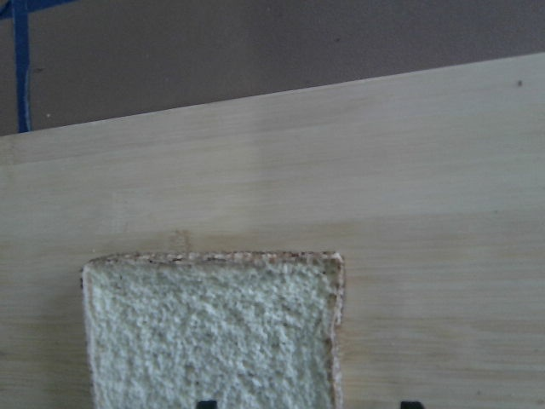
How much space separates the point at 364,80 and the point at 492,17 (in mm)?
56

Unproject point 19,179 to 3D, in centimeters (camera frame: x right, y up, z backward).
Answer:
(-12.7, 1.2, -19.6)

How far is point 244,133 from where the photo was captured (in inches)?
6.61

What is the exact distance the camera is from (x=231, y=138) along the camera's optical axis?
169 mm

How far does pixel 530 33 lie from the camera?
0.15 meters

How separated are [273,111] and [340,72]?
0.03 m

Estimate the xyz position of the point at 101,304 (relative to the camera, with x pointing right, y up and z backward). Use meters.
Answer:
(-0.076, -0.045, -0.174)

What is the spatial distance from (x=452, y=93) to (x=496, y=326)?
0.09 m

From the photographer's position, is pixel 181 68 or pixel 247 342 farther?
pixel 181 68

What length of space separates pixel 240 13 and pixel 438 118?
0.10 meters

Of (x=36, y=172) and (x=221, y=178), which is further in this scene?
(x=36, y=172)

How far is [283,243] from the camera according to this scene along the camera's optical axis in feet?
0.53

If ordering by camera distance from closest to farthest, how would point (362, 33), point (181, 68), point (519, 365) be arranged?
point (519, 365) < point (362, 33) < point (181, 68)

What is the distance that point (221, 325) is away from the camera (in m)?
0.16

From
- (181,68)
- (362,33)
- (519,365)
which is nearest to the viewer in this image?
(519,365)

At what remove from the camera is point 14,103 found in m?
0.21

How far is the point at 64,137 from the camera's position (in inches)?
7.49

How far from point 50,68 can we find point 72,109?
2.7 cm

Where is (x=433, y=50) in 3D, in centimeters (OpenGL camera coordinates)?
(6.5, 6.2, -16.0)

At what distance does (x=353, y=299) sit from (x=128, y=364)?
4.00 inches

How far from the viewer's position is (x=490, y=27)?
154 millimetres

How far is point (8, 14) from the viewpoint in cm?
21.7

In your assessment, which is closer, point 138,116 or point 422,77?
point 422,77
